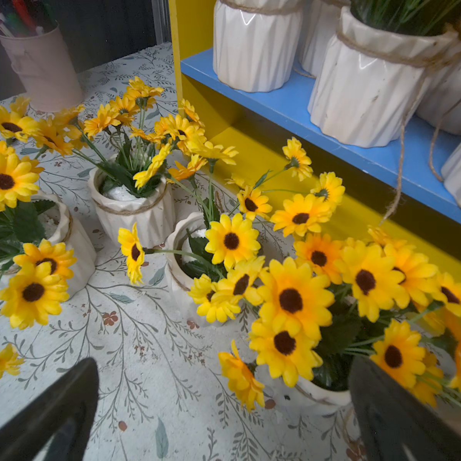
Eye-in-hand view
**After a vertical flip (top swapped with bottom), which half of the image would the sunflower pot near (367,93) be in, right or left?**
right

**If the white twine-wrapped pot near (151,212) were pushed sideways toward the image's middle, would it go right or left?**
right

